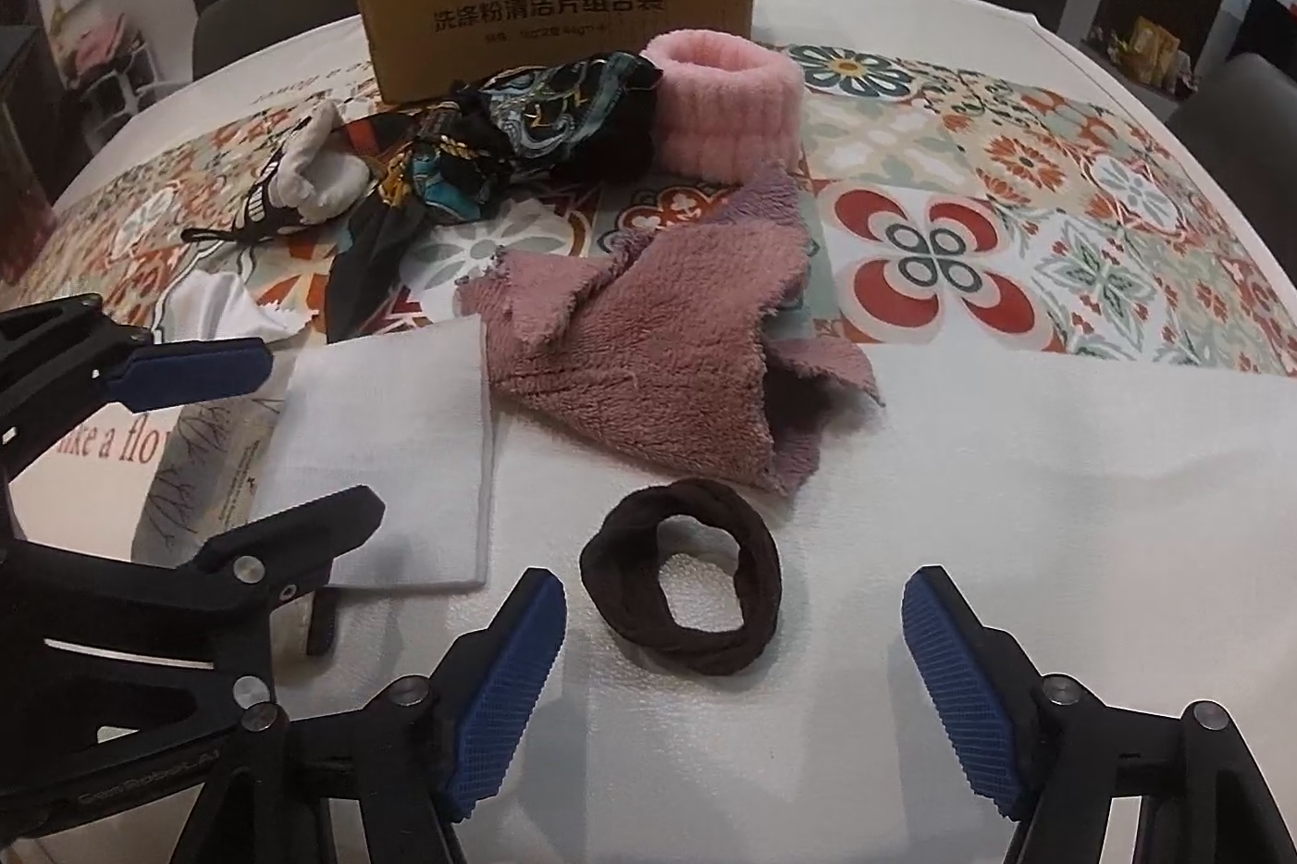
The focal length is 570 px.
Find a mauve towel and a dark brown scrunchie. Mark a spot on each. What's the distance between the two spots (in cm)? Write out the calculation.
Mauve towel: pixel (644, 347), depth: about 14.6 cm
Dark brown scrunchie: pixel (619, 560), depth: about 12.9 cm
Difference in the image plane: about 5.2 cm
Depth difference = 14.6 - 12.9 = 1.7 cm
Total distance = sqrt(difference in the image plane^2 + depth difference^2) = sqrt(5.2^2 + 1.7^2) = 5.5 cm
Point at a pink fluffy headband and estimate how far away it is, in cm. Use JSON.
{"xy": [726, 96], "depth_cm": 19.4}
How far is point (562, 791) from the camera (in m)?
0.11
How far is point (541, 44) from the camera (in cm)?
25.4
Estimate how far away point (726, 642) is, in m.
0.12
